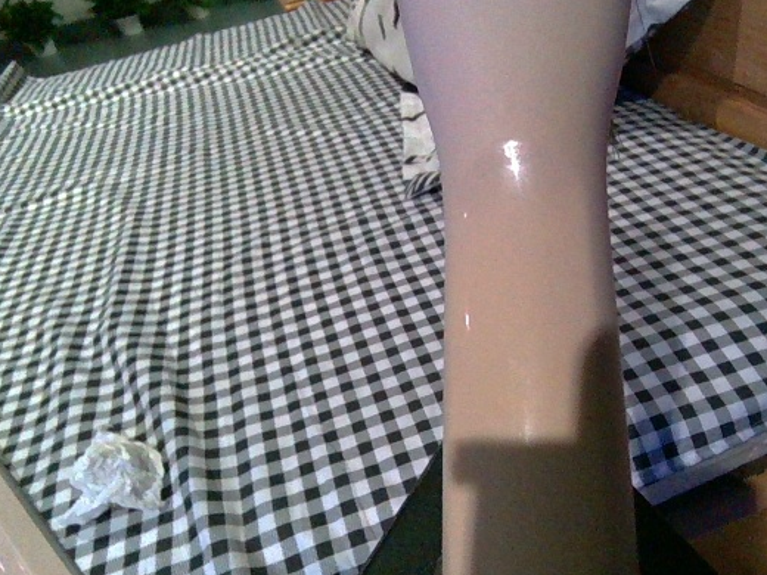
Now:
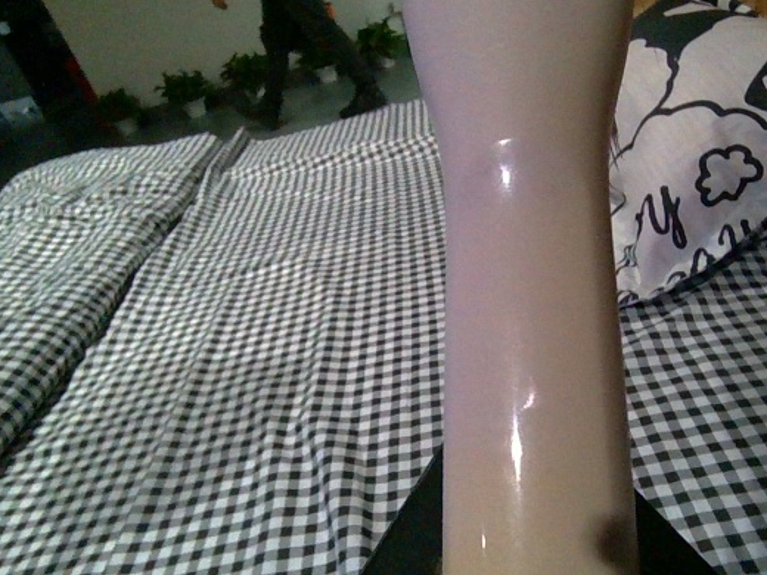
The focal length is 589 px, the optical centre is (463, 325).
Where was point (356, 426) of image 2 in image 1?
[163, 327]
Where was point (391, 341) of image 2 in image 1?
[201, 247]
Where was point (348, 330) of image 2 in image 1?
[152, 244]
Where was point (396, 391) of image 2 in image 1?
[207, 289]
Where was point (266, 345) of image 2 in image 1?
[55, 270]
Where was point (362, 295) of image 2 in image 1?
[167, 211]
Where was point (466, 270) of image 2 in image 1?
moved
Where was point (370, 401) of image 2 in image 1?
[179, 303]
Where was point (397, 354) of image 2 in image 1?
[208, 258]
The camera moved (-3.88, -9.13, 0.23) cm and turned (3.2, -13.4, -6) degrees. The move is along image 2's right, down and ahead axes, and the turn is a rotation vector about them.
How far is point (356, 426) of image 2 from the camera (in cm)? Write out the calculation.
Same point in image 1: (163, 327)
Lens distortion: small
With the camera's turn undone = (163, 327) rotated by (-3.2, 13.4, 6) degrees = (320, 337)
Parallax in y = 337 − 426 = -89 px
Pixels from centre = 337 − 325 = 12 px
Depth = (focal length × move down − pixels from centre × move ahead) / parallax = (589 × (-9.13) − 12 × 0.23) / (-89) = (-5377.57 − 2.76) / (-89) = -5380.33 / (-89) = 60.5 cm
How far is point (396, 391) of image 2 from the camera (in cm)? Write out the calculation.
Same point in image 1: (207, 289)
Lens distortion: small
With the camera's turn undone = (207, 289) rotated by (-3.2, 13.4, 6) degrees = (361, 306)
Parallax in y = 306 − 391 = -85 px
Pixels from centre = 306 − 325 = -19 px
Depth = (focal length × move down − pixels from centre × move ahead) / parallax = (589 × (-9.13) − (-19) × 0.23) / (-85) = (-5377.57 − (-4.37)) / (-85) = -5373.2 / (-85) = 63.2 cm
